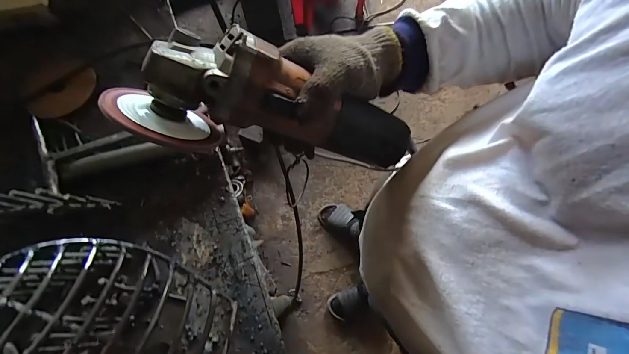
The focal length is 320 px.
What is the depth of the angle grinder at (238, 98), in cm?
29.6
